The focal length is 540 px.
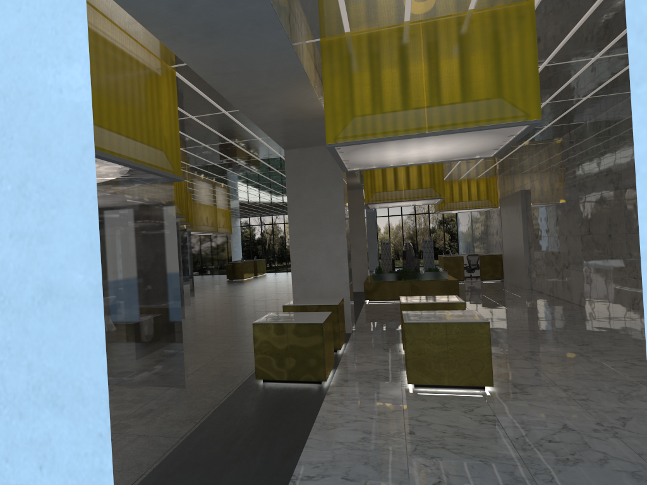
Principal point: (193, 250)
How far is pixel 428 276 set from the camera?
73.5 feet

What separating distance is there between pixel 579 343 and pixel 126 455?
10968 millimetres

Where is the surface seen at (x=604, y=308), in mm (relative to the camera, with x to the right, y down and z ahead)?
(12369, 1734, 16177)

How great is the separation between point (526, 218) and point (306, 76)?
20595mm

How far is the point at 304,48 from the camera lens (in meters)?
8.89

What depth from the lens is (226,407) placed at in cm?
863

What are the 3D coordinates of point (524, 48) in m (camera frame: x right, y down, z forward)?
(4.87, -2.97, 7.91)

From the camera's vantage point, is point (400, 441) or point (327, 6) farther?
point (327, 6)

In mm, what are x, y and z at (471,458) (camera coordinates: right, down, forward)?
(3160, 2361, 6134)

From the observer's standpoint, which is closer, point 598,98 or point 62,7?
point 62,7

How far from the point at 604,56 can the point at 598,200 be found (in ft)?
24.0

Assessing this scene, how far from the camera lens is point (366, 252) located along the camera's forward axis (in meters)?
28.2

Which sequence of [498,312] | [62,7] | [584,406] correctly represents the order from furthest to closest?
[498,312]
[584,406]
[62,7]

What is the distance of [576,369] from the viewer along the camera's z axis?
9.87m

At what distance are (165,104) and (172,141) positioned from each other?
663 mm

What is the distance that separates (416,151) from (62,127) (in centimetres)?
1022

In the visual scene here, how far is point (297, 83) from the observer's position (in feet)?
30.9

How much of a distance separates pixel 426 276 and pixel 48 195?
77.9 ft

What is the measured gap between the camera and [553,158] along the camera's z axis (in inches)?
800

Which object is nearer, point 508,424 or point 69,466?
point 69,466

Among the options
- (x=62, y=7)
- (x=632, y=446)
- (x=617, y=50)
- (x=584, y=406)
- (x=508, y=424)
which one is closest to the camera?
(x=62, y=7)

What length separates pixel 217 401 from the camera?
8972mm

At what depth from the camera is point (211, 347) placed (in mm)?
14188
